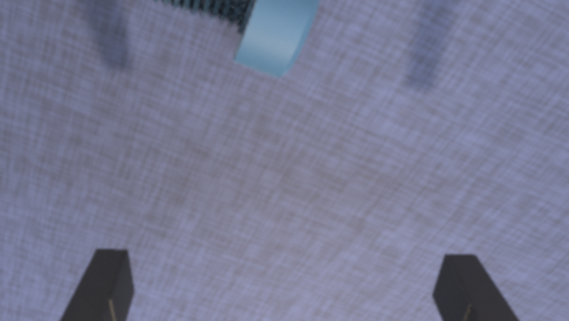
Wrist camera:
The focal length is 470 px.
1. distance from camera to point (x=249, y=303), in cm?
Around 20.9 cm.
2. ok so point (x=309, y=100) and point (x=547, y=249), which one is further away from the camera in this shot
Point (x=547, y=249).
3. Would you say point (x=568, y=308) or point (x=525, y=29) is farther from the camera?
Point (x=568, y=308).
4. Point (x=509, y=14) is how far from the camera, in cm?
Around 14.4 cm.
